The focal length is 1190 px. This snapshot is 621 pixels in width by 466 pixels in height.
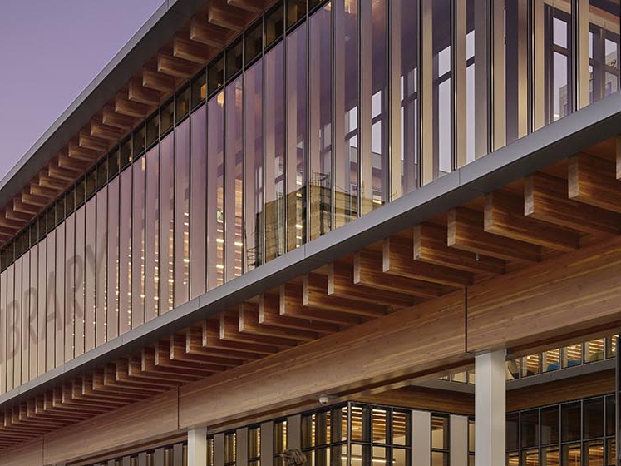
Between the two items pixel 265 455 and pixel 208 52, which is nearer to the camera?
pixel 208 52

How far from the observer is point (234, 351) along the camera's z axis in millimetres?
20727

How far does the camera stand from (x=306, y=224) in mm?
19463

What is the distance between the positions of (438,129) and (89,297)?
15.0 meters

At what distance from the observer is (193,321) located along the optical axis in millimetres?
20130

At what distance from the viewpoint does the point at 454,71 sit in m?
15.4

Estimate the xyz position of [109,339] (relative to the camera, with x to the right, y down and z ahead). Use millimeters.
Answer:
(-4358, 2315, 25459)

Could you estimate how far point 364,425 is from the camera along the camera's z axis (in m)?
25.7

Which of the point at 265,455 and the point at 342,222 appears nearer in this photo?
the point at 342,222

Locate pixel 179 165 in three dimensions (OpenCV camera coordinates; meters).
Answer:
(-2.72, -1.40, 24.41)

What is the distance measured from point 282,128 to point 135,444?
920cm

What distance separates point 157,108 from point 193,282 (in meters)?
4.23

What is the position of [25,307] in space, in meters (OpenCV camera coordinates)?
(-8.26, 2.16, 33.87)

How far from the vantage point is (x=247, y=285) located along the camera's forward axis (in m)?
18.1

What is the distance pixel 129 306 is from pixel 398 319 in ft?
34.8

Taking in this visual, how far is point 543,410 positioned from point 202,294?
1080 cm

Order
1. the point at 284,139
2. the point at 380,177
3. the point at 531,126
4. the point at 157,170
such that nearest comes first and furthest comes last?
the point at 531,126 → the point at 380,177 → the point at 284,139 → the point at 157,170

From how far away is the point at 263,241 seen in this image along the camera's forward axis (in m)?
21.0

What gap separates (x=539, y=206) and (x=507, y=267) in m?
2.23

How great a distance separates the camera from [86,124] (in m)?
27.1

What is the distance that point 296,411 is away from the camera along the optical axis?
69.1 feet

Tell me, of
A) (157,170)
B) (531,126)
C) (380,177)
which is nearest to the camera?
(531,126)
